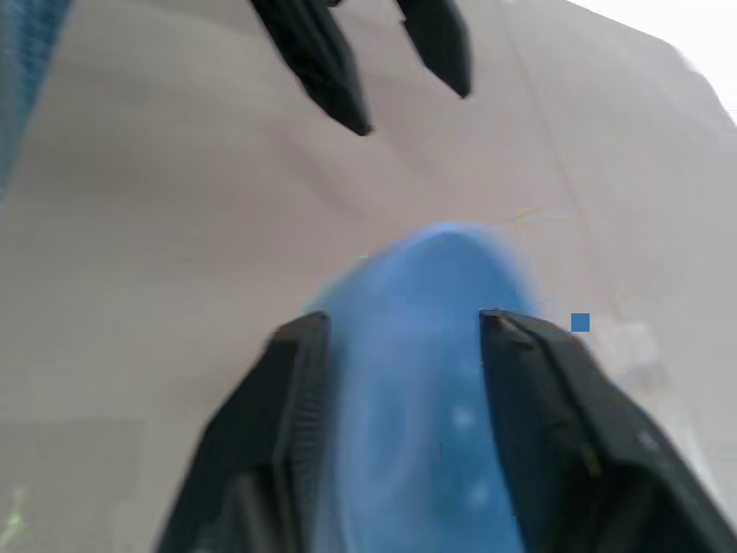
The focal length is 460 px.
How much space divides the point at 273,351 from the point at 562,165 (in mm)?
417

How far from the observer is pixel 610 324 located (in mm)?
345

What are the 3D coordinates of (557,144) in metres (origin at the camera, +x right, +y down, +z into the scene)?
(0.188, -0.127, 0.435)

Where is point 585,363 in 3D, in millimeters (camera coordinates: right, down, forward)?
(34, 13, 69)

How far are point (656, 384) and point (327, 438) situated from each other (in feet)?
1.122

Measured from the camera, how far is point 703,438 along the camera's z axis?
0.330 metres

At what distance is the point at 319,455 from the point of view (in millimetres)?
76

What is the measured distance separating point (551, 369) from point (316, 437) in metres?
0.039

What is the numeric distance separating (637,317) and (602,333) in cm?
5.0

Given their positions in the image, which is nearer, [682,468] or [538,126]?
[682,468]

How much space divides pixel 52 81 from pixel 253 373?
26.8cm

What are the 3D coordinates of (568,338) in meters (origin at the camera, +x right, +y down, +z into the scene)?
(0.034, 0.010, 0.075)

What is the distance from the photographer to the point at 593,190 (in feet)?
1.389

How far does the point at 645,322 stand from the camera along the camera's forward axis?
36.4cm

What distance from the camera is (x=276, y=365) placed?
72 millimetres

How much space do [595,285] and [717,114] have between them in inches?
21.08

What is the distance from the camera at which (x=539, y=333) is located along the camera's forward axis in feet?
0.254

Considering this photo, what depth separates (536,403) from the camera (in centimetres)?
6.6

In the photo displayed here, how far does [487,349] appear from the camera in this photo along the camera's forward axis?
0.094 m
